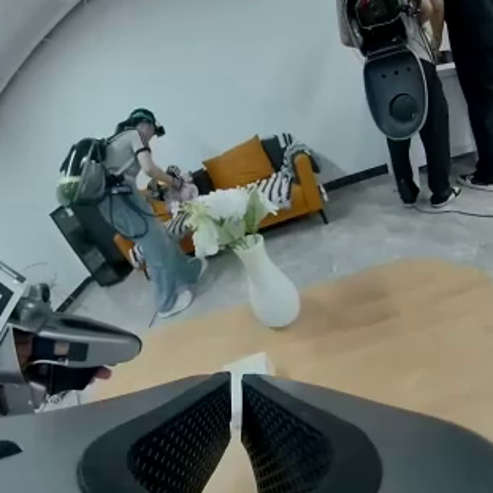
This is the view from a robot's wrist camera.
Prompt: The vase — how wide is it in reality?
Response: 8 cm

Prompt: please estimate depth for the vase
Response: 45 cm

